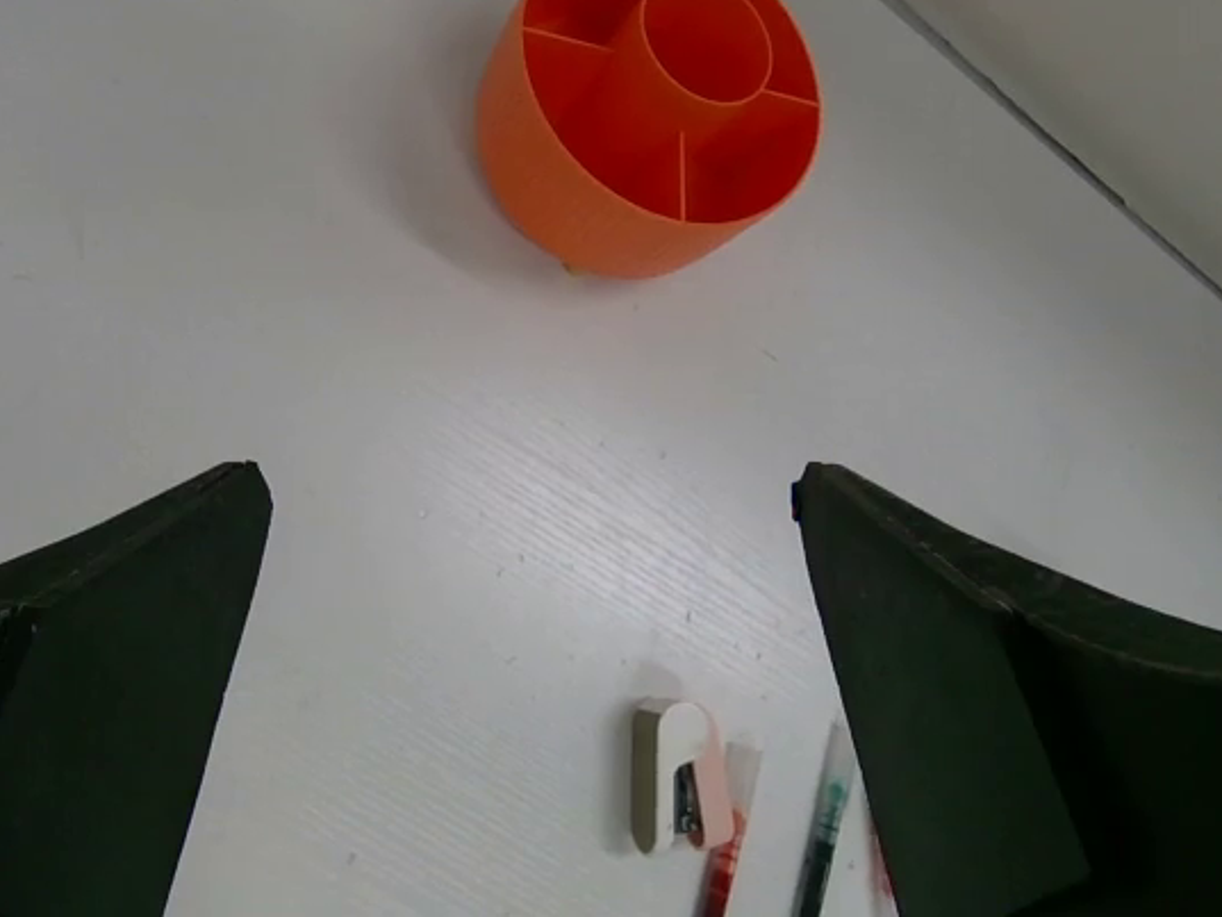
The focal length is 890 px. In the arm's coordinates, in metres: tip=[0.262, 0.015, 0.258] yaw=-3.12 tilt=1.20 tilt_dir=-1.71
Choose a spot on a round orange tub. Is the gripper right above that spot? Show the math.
Round orange tub: pixel (647, 92)
Where the gripper would land: (331, 578)
Offset right in the picture ≈ 0.099 m
Offset up in the picture ≈ 0.189 m
Picture right, in the arm's axes = (cos(yaw), sin(yaw)) = (cos(-3.12), sin(-3.12)) = (-1.000, -0.022)
Picture up, in the arm's axes = (-sin(yaw), cos(yaw)) = (0.022, -1.000)
Move = offset right · picture right + offset up · picture up = 0.099 · (-1.000, -0.022) + 0.189 · (0.022, -1.000) = (-0.095, -0.191) m
Target = tip + move = (0.262, 0.015) + (-0.095, -0.191) = (0.167, -0.176) m
Distance to move = √((-0.095)² + (-0.191)²) = 0.213 m
Lined up (within 0.02 m)? 0.213 ≥ 0.02, so no
